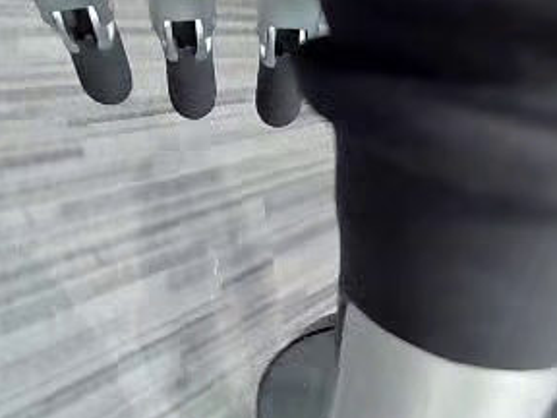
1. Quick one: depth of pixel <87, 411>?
About 26.1 in
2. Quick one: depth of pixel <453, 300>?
About 2.8 in
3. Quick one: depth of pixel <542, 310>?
About 2.7 in
